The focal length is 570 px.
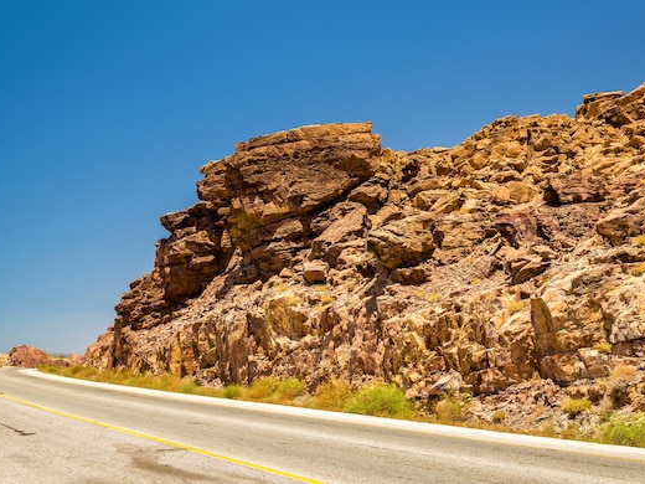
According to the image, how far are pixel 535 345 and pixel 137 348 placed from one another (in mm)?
30824

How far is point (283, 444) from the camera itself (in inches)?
428

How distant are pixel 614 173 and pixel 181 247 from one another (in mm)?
27580

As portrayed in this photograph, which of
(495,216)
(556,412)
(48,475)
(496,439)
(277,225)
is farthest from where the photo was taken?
(277,225)

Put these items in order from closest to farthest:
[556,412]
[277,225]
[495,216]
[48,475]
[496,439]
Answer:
[48,475] → [496,439] → [556,412] → [495,216] → [277,225]

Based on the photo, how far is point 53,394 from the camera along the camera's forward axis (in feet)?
82.2

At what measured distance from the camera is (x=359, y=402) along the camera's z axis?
59.6 ft

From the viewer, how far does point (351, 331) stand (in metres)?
22.5

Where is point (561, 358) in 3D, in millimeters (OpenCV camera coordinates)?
(6284, 3052, 14777)

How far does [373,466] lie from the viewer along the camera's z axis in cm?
867

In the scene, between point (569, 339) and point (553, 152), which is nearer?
point (569, 339)

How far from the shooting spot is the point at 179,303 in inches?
1578

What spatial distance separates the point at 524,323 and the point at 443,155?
17.4 m

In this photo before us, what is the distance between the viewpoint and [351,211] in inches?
1213

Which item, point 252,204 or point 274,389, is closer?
point 274,389

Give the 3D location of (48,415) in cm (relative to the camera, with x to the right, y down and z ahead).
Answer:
(-792, 501, 1655)

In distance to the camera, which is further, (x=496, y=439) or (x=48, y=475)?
(x=496, y=439)

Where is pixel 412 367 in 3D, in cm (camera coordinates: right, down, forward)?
(298, 418, 1873)

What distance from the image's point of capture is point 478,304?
18.2m

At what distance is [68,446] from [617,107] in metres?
27.3

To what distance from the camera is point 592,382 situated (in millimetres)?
13731

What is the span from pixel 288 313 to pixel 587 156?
15.2 metres

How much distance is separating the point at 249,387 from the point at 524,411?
1442cm
